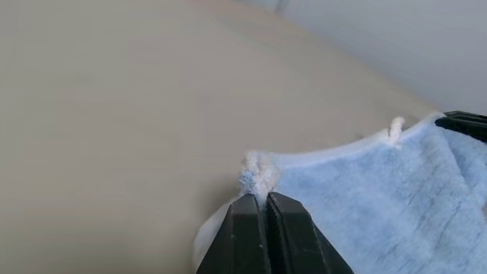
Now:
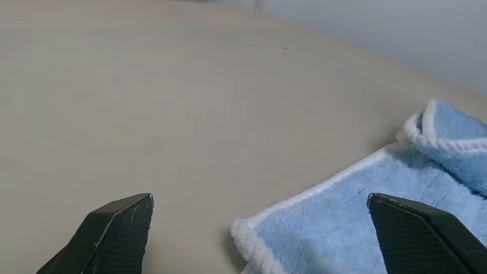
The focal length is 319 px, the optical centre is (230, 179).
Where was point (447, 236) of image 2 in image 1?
on the gripper
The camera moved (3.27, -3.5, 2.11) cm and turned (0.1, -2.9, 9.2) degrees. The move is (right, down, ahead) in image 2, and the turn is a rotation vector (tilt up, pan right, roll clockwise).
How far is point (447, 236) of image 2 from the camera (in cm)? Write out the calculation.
Same point in image 1: it moves with the camera, so can't triangulate
Depth by eye ~ 6.8 cm
